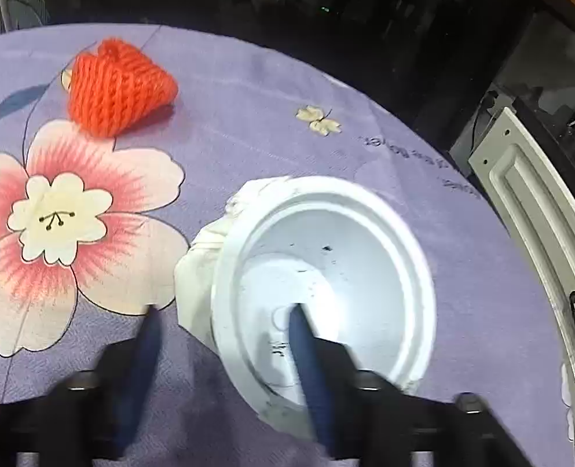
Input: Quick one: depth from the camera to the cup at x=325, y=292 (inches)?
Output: About 6.3 in.
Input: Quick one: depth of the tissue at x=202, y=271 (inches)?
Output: About 6.4 in.
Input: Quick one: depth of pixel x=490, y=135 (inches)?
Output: About 22.9 in.
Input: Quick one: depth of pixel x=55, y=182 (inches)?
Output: About 7.0 in.
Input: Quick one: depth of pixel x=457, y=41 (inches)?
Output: About 38.3 in.
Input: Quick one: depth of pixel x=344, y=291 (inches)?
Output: About 6.1 in.
